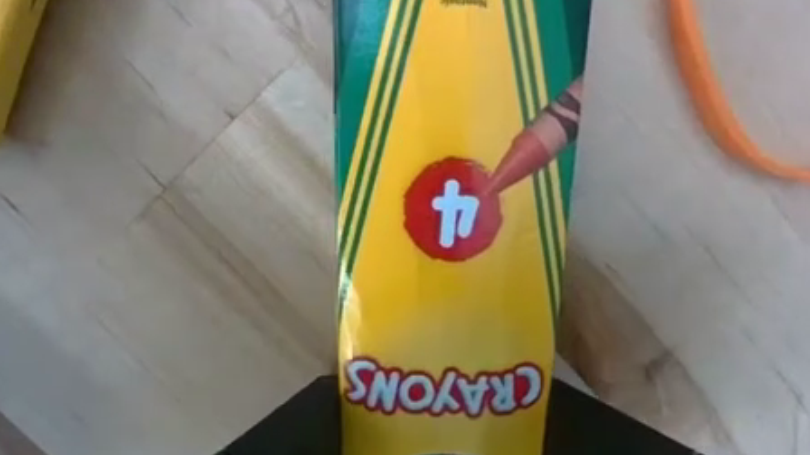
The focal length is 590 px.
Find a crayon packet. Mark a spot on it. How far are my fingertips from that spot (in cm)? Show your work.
Where the fingertips would meet: pixel (439, 416), depth: about 11.0 cm
Crayon packet: pixel (460, 55), depth: about 7.7 cm
Forward = object depth - fingertip depth = 7.7 - 11.0 = -3.3 cm
Right of the fingertips: about 0.0 cm
Down from the fingertips: about -5.3 cm
Total distance = sqrt(forward^2 + right^2 + down^2) = sqrt((-3.3)^2 + 0.0^2 + (-5.3)^2) = 6.2 cm
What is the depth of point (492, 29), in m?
0.08
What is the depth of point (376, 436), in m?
0.09
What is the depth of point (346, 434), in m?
0.09
